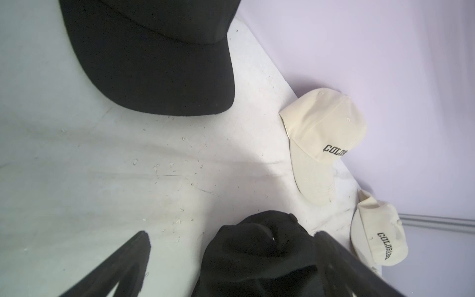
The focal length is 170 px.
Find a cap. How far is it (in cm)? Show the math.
Pixel: (324, 121)
Edge pixels: (290, 153), (363, 137)
Size in pixels = sqrt((363 - 290)^2 + (153 - 137)^2) = 75 px
Real size ≈ 14.9 cm
Distance from the camera = focal length * real size / size in pixels = 170 * 14.9 / 75 = 33.8 cm
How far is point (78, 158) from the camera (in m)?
0.130
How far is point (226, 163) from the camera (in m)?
0.221
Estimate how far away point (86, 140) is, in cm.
13.5
